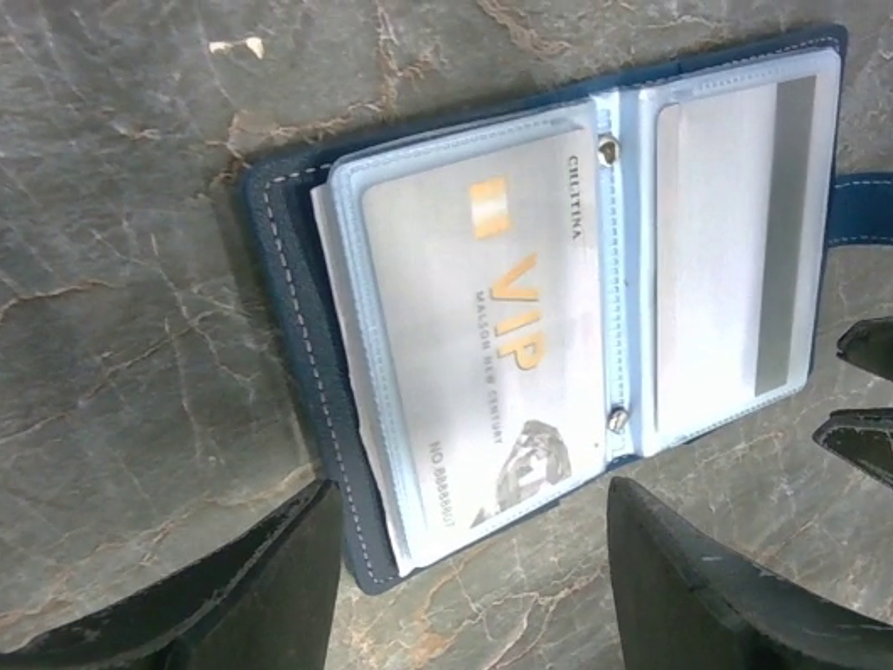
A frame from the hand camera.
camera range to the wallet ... 15.6 centimeters
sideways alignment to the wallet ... 1.5 centimeters to the right
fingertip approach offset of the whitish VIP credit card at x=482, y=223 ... 4.1 centimeters
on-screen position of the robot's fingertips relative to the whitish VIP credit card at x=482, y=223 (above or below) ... below
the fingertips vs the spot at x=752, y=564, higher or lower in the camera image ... higher
